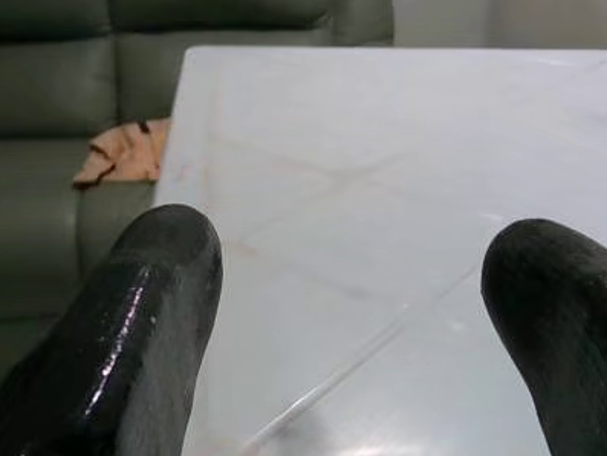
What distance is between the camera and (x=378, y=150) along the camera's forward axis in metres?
0.47

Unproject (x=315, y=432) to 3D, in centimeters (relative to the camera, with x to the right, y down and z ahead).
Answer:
(0.5, 7.7, 23.7)

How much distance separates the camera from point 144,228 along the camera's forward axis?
0.09 m

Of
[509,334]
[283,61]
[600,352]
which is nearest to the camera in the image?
[600,352]

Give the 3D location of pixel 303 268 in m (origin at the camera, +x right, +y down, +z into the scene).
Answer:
(0.000, 0.021, 0.330)

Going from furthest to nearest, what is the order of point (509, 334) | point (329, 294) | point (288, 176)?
point (288, 176) → point (329, 294) → point (509, 334)

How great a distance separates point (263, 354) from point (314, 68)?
0.57m

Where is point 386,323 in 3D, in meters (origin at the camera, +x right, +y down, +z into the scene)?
(0.039, 0.045, 0.292)

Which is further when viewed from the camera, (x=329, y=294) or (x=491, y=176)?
(x=491, y=176)

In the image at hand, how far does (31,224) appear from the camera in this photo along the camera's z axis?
3.108 feet

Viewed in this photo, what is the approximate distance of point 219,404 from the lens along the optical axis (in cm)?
24.8

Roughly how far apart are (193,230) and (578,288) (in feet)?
0.18

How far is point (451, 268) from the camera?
1.090 feet

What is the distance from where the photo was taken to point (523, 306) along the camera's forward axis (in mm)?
91

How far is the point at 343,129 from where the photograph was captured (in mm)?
513

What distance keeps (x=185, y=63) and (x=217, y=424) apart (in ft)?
1.94

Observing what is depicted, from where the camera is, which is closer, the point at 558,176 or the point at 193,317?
the point at 193,317

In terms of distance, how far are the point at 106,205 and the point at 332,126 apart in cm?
56.4

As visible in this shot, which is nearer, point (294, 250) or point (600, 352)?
point (600, 352)

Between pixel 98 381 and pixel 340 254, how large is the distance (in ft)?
0.94

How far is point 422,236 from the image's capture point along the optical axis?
36.2 centimetres

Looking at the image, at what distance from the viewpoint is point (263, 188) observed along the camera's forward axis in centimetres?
41.2

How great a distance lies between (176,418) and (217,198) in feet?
1.07
